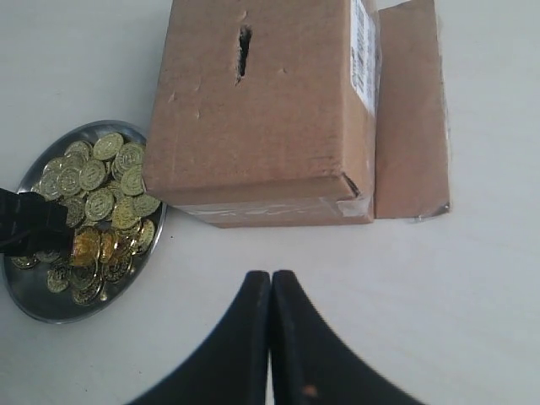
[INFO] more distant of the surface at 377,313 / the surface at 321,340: surface at 377,313
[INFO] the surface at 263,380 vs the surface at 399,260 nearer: surface at 263,380
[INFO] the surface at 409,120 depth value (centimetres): 33.0
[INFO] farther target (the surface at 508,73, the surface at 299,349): surface at 508,73
